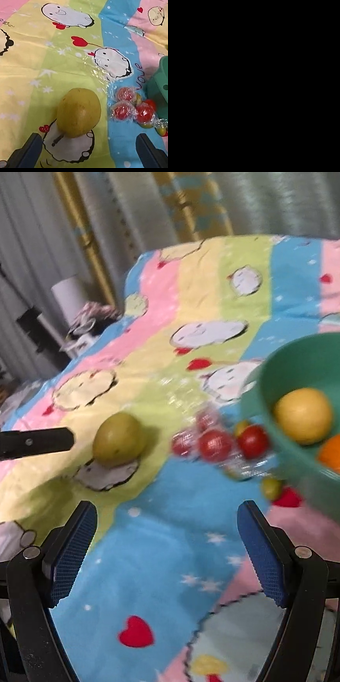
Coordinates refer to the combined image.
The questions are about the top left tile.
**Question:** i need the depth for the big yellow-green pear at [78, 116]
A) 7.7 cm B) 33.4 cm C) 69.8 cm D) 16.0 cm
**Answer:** D

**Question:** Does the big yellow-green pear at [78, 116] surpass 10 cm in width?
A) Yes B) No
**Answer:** B

